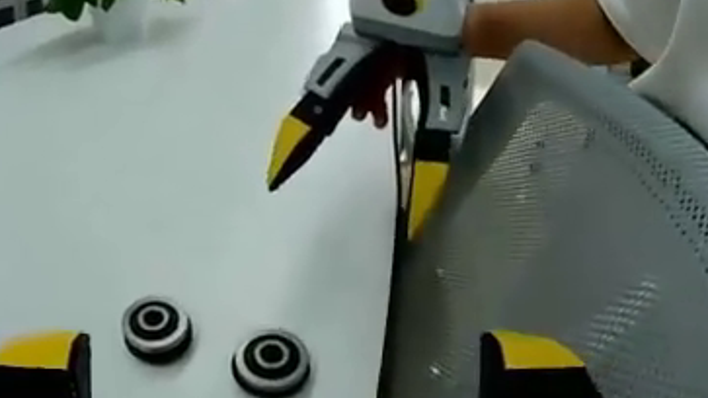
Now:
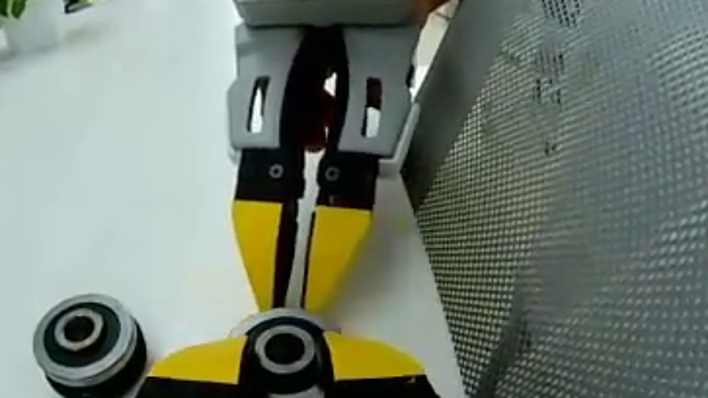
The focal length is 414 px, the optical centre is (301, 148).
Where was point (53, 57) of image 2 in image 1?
[137, 49]
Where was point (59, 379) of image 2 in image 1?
[135, 345]
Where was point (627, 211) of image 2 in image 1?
[510, 327]
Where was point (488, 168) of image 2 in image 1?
[450, 259]
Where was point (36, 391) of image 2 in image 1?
[115, 351]
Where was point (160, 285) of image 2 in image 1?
[208, 294]
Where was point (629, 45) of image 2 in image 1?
[561, 208]
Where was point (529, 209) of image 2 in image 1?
[461, 300]
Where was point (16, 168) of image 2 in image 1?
[104, 174]
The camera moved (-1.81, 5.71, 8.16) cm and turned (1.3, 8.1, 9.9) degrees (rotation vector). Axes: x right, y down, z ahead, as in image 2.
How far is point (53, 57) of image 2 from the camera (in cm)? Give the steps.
In image 1: (137, 49)
Lens distortion: too large to triangulate
Depth by eye ≈ 60.2 cm
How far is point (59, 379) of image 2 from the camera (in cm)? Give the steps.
In image 1: (135, 345)
Lens distortion: too large to triangulate
Depth by eye ≈ 10.9 cm
